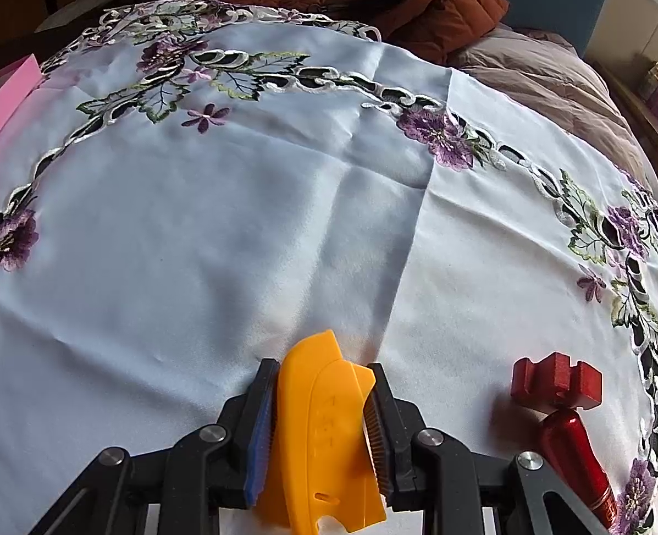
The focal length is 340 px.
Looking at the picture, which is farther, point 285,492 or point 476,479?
point 285,492

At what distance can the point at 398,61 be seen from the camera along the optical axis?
26.2cm

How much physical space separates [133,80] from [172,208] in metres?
0.155

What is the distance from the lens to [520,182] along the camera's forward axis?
20.7 cm

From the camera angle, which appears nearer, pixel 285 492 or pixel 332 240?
pixel 285 492

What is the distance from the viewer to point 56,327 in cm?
10.4

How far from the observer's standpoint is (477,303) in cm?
15.0

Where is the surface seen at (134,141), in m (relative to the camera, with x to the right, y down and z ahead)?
(-0.110, -0.073, 0.160)

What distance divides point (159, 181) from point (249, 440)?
13.2 cm

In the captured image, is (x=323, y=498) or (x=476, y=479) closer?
(x=476, y=479)

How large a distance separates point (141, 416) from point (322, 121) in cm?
18.2

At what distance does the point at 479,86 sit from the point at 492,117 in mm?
59

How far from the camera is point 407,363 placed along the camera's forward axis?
129 mm

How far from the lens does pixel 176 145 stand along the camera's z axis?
0.163 meters

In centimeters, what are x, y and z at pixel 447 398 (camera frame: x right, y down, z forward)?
(4.8, 5.3, 12.4)

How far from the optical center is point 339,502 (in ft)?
0.269

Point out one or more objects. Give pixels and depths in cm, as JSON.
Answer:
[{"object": "red wooden stamp", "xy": [564, 400], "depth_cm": 10.9}, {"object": "rust-brown quilt", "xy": [421, 3], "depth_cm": 38.3}]

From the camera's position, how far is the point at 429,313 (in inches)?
5.60
